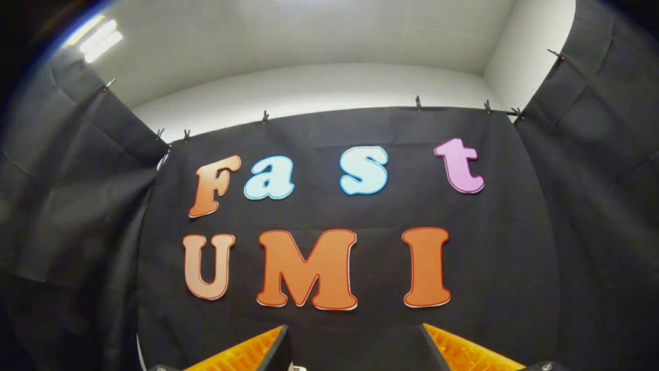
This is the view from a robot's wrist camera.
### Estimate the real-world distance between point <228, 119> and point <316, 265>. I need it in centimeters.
155.1 centimetres

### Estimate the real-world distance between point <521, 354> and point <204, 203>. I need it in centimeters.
136.1 centimetres

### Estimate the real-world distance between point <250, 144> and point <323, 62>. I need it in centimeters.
140.7 centimetres

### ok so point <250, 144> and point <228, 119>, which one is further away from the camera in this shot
point <228, 119>

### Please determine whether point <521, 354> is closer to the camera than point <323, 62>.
yes

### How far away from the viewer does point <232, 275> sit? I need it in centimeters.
76.3 centimetres

